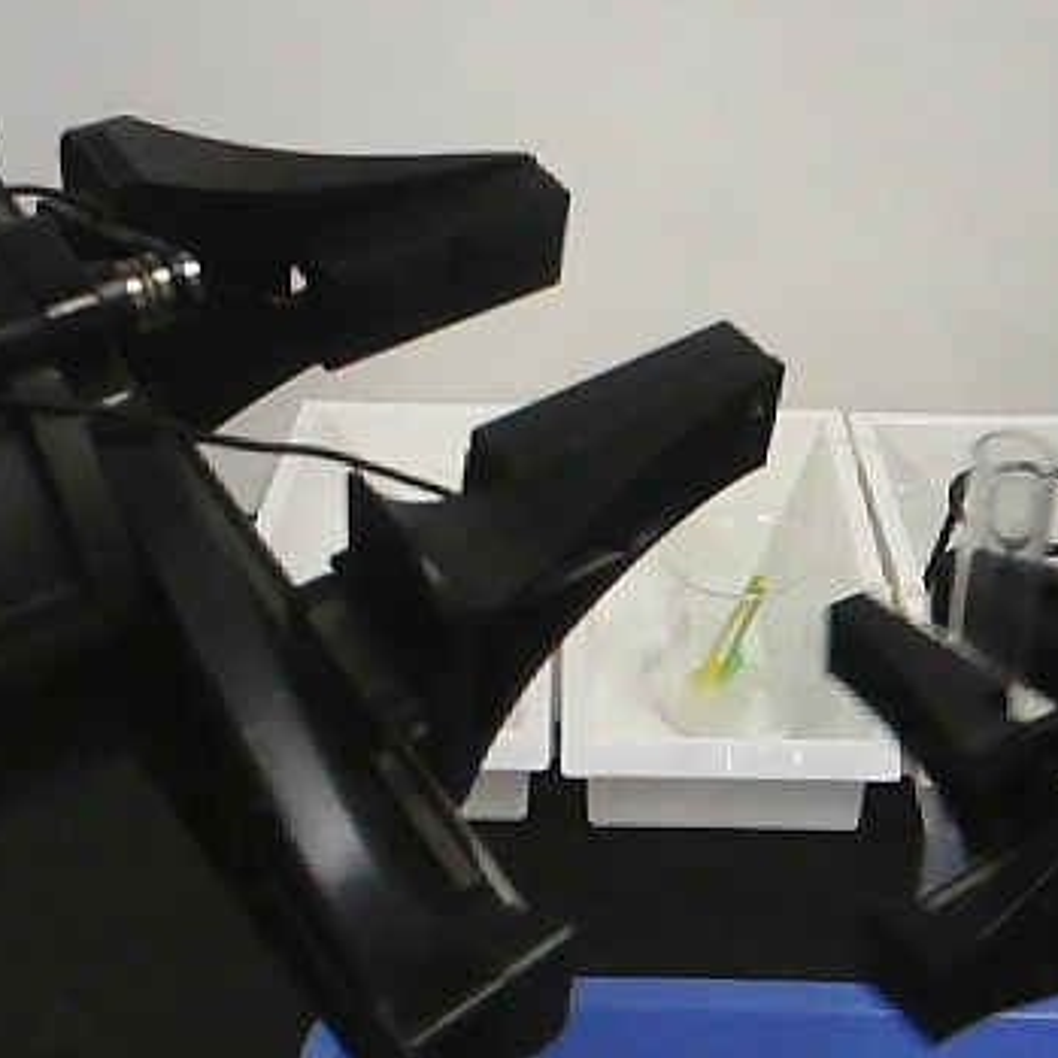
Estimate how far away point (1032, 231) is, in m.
0.876
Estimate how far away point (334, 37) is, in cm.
83.5
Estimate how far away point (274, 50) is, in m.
0.838
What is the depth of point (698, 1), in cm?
82.6
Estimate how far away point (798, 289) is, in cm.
89.5
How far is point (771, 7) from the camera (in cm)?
82.7
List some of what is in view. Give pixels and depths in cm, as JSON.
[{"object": "glass beaker in middle bin", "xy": [732, 686], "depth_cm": 80.1}]
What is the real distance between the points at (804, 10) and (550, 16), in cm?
14.2
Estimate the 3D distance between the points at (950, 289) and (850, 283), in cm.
6.0
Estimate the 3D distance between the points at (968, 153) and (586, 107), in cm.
22.1
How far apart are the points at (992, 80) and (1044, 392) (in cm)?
20.4
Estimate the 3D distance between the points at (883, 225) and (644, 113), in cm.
15.6
